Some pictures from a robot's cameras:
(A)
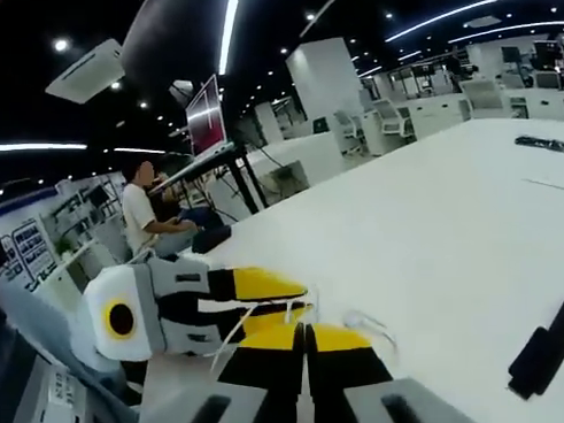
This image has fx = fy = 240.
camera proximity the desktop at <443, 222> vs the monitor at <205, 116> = the desktop
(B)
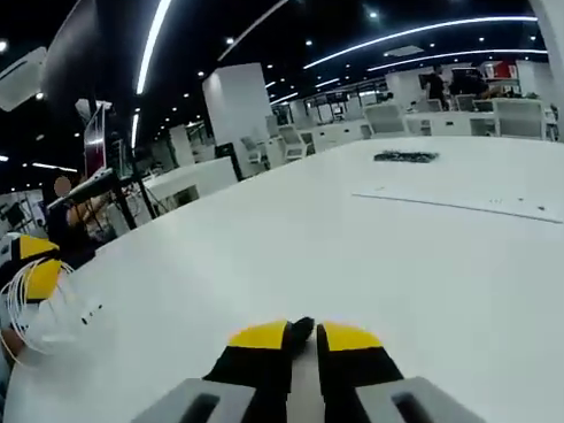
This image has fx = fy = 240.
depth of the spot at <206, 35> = 3.0 m
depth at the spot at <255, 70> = 4.5 m
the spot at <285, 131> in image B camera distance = 3.4 m
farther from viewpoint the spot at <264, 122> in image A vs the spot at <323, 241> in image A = the spot at <264, 122> in image A
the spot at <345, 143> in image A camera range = 4.4 m
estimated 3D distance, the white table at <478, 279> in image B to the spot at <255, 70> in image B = 5.4 m
